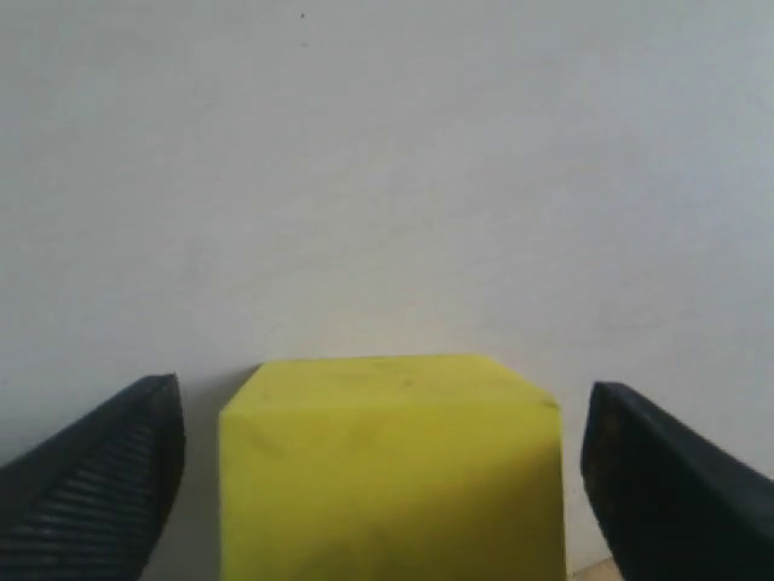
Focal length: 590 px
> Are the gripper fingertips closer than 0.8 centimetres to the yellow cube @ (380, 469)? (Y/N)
N
